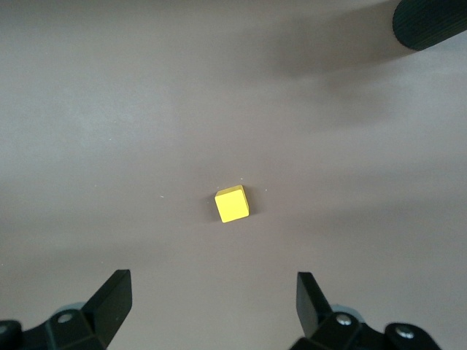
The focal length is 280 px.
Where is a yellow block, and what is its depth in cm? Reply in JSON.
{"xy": [230, 200], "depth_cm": 48.8}
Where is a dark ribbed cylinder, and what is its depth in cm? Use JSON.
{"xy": [424, 23], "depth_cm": 40.2}
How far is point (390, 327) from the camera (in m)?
0.10
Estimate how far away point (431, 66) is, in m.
0.49
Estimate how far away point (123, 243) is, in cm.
56.2
